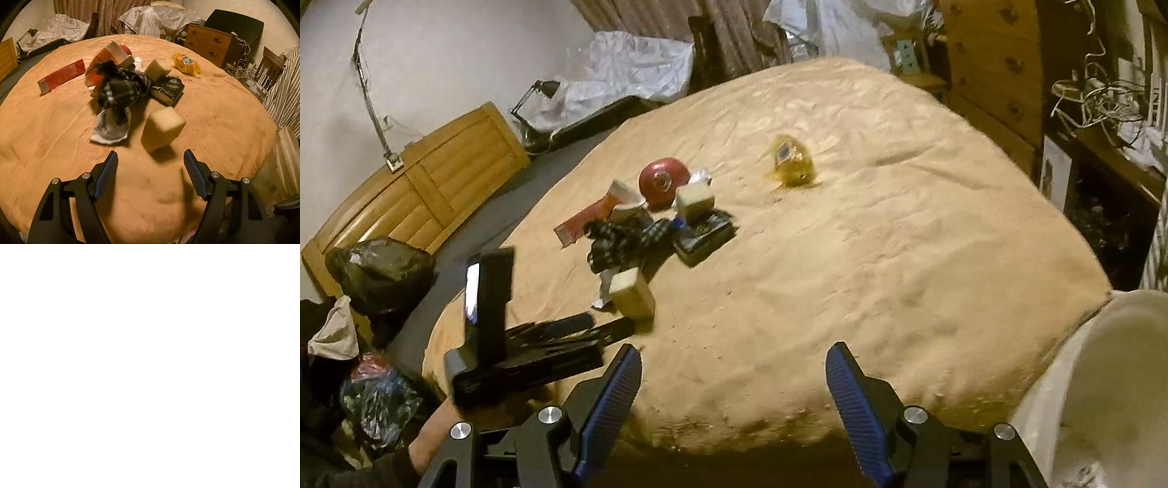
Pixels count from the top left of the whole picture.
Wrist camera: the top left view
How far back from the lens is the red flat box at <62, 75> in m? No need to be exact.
0.19m
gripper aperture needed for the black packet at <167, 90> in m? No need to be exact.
0.05m
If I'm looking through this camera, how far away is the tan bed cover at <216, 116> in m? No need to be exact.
0.19m
